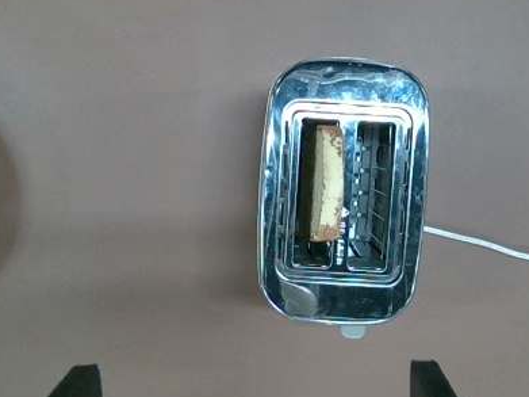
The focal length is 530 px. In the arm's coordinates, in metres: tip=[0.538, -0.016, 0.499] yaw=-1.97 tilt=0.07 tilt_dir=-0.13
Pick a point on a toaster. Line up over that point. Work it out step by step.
Toaster: at (347, 128)
Going straight down, the gripper lands at: (283, 227)
Offset right in the picture ≈ 0.060 m
Offset up in the picture ≈ 0.092 m
Picture right, in the arm's axes = (cos(yaw), sin(yaw)) = (cos(-1.97), sin(-1.97)) = (-0.389, -0.921)
Picture up, in the arm's axes = (-sin(yaw), cos(yaw)) = (0.921, -0.389)
Move = offset right * picture right + offset up * picture up = 0.060 * (-0.389, -0.921) + 0.092 * (0.921, -0.389) = (0.061, -0.091) m
Goal = tip + move = (0.538, -0.016) + (0.061, -0.091) = (0.599, -0.107) m
Distance to move = sqrt(0.061^2 + (-0.091)^2) = 0.110 m
Lined up already (within 0.02 m)? 0.110 >= 0.02, so no
